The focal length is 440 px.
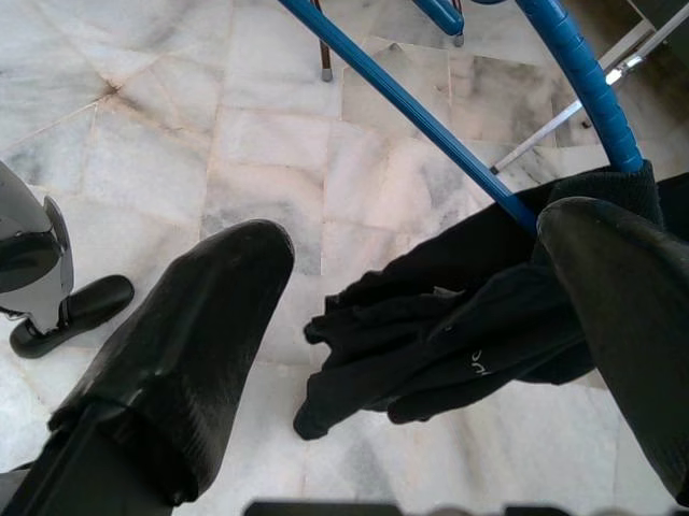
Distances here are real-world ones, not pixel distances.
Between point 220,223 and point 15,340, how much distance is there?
357 millimetres

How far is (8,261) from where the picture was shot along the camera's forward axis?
1.156 ft

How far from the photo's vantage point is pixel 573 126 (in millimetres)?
1049

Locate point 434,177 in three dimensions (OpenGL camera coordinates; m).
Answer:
(0.193, 0.159, -0.934)

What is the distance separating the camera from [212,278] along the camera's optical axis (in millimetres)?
69

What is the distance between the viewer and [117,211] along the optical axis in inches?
30.28

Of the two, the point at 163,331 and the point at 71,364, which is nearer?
the point at 163,331

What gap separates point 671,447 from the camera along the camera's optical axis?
65 millimetres

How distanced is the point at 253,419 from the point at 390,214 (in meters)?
0.47

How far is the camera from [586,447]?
0.81 meters

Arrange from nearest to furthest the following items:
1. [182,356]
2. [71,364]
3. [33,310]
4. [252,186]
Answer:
[182,356], [33,310], [71,364], [252,186]

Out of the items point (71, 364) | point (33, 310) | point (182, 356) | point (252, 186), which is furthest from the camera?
point (252, 186)

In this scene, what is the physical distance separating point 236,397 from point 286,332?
2.311 feet

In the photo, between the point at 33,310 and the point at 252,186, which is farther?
the point at 252,186

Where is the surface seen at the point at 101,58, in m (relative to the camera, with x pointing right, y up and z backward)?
(-0.498, 0.395, -0.878)

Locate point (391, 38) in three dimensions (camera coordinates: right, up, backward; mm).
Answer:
(110, 508, -1024)

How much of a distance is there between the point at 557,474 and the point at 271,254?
89.9cm

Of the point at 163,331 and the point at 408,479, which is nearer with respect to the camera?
the point at 163,331

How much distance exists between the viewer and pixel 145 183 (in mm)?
801

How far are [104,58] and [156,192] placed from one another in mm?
329

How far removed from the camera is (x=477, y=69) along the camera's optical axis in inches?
41.20

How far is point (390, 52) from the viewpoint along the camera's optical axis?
100.9 cm

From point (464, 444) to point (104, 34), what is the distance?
3.552 ft
